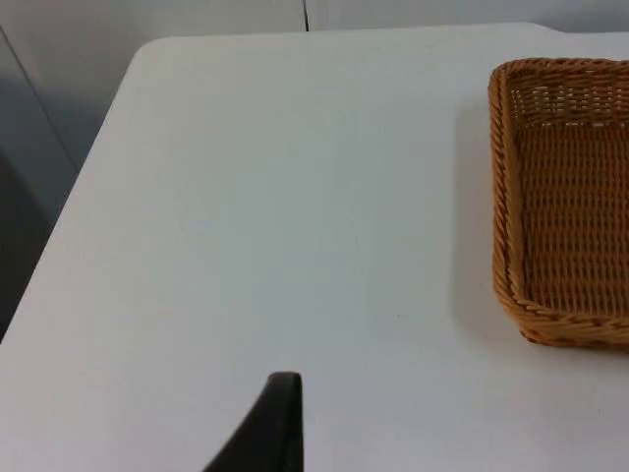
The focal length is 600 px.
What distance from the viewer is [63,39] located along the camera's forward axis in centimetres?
77.6

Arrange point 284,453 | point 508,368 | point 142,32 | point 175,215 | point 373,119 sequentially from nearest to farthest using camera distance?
1. point 284,453
2. point 508,368
3. point 175,215
4. point 373,119
5. point 142,32

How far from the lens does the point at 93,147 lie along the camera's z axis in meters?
0.637

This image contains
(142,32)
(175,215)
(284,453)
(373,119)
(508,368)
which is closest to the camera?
(284,453)

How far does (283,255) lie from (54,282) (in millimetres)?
197

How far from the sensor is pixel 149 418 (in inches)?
16.93

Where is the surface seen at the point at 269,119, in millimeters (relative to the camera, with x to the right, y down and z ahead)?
(-52, -136, 644)

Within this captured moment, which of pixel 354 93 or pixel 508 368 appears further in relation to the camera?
pixel 354 93

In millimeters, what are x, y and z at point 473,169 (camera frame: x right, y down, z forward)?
(145, -73, 567)

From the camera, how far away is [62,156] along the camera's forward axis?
3.063 ft

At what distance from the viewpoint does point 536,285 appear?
46.2cm

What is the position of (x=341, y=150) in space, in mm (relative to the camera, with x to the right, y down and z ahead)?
(23, -96, 601)

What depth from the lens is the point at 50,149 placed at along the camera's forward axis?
92.3cm

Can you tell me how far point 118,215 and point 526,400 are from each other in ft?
1.267

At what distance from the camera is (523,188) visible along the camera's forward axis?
52.9 centimetres

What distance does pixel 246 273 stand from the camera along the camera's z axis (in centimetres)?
50.9

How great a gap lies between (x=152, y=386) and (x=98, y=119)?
54.7cm

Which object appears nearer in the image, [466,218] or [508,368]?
[508,368]

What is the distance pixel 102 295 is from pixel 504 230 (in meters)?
0.326

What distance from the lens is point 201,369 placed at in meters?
0.452

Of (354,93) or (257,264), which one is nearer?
(257,264)

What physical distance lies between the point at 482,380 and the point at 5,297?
101.1 cm

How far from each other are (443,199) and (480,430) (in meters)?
0.217
